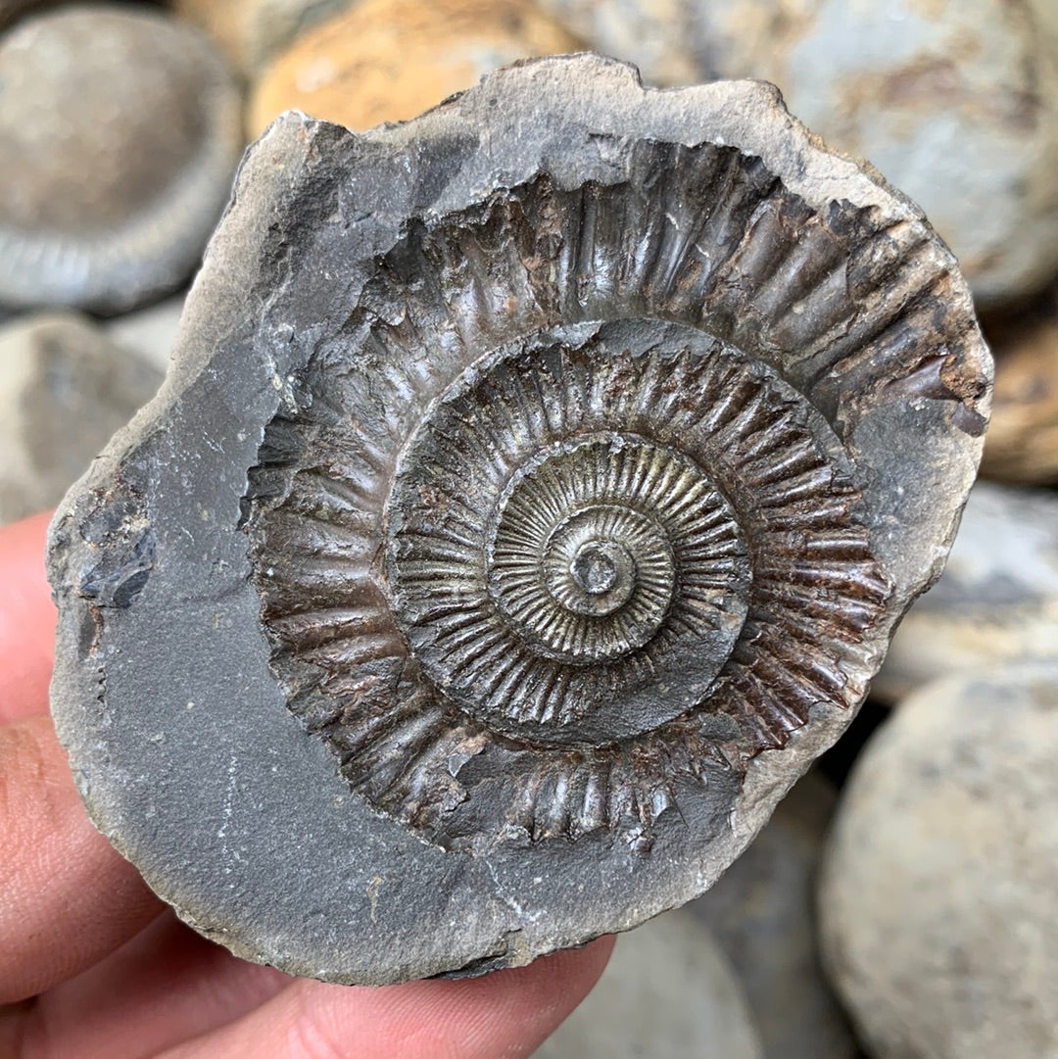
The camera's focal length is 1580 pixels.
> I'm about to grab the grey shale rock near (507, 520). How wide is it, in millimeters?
87 mm
